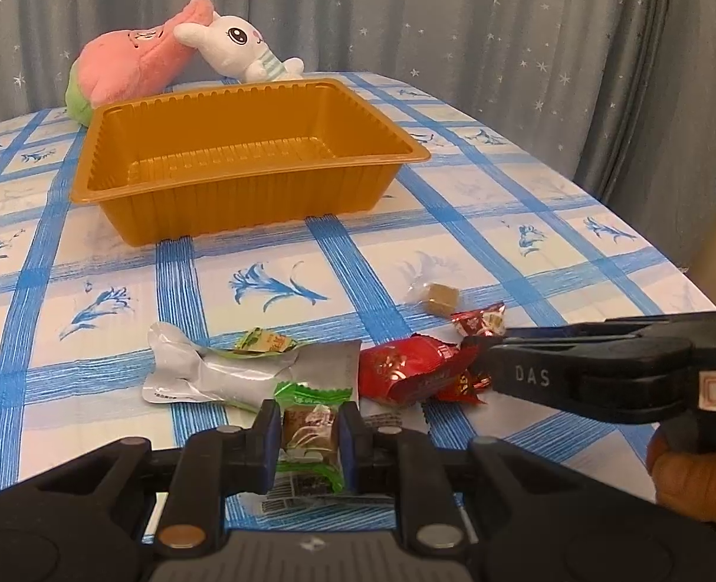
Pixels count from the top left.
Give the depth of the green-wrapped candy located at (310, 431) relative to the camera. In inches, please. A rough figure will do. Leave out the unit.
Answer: 5
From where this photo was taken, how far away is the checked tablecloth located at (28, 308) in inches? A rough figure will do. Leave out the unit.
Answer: 9
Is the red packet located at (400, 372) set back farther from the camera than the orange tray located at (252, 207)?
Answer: no
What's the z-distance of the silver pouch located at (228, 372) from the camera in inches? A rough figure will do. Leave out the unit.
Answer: 8
